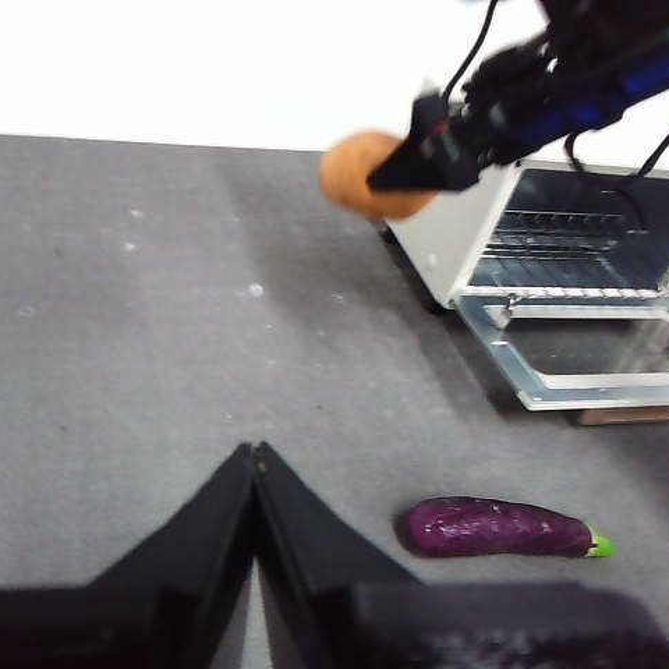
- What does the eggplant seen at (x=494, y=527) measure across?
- around 1.5 inches
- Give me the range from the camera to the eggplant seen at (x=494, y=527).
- around 17.9 inches
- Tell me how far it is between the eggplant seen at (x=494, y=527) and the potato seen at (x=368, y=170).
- around 10.9 inches
